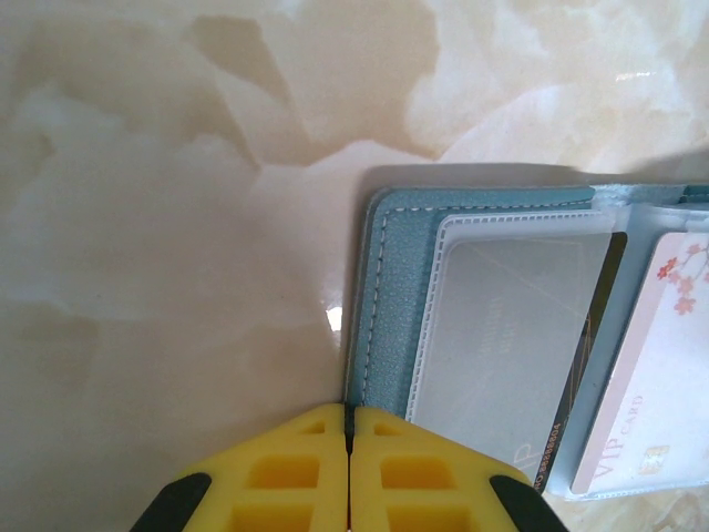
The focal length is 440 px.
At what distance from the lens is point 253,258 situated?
7.2 centimetres

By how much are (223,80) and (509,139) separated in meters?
0.058

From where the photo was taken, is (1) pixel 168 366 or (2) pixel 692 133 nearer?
(1) pixel 168 366

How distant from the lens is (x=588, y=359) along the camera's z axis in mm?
115

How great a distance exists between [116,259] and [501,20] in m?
0.077

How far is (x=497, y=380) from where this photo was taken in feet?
0.340

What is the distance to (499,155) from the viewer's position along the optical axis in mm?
89

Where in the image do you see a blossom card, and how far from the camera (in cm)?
(654, 388), 12.5 cm

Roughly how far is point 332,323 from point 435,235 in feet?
0.085

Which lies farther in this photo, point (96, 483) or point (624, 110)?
point (624, 110)

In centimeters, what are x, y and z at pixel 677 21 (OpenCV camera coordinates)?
(7.6, -5.7, 10.0)

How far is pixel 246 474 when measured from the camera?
0.064 metres

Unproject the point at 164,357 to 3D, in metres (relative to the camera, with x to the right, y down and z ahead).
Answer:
(-0.030, 0.014, 0.071)

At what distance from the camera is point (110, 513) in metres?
0.077

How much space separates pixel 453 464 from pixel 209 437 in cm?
4.4

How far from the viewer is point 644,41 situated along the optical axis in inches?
3.83

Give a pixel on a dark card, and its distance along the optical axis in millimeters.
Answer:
(576,378), 116 millimeters

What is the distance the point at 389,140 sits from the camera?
7.6cm

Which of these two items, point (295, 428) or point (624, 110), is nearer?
point (295, 428)
